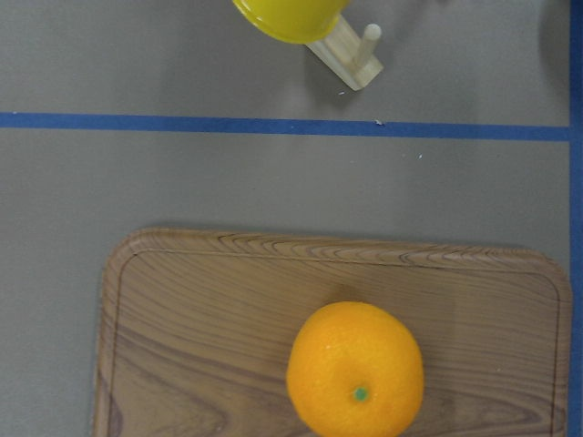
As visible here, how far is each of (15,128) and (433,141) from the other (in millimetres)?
281

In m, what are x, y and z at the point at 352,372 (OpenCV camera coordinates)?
(0.031, 0.077, 0.214)

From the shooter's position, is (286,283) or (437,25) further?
(437,25)

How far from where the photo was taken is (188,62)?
284 millimetres

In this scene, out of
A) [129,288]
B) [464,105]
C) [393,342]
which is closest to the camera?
[393,342]

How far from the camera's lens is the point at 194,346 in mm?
265

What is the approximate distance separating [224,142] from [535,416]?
0.885 ft

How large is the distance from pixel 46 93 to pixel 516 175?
0.322m

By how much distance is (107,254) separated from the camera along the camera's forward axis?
0.280 meters

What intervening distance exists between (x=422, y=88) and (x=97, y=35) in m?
0.222

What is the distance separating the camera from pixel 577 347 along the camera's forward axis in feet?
0.939

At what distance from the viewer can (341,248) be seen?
270 mm

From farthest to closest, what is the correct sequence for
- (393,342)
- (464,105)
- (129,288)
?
(464,105) > (129,288) > (393,342)

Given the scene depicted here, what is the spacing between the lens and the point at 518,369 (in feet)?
0.889

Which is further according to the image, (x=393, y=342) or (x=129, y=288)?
(x=129, y=288)

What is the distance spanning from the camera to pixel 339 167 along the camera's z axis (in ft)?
0.936

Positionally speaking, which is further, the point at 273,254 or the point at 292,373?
the point at 273,254

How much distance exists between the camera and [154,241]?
26.7 cm

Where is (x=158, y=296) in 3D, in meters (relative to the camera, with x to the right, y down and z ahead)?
(-0.084, 0.048, 0.265)

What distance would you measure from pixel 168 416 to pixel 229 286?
0.090 m

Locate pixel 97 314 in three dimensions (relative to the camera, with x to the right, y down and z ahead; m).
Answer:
(-0.128, 0.062, 0.278)

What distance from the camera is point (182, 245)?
26.7 cm

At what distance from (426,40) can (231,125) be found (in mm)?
145
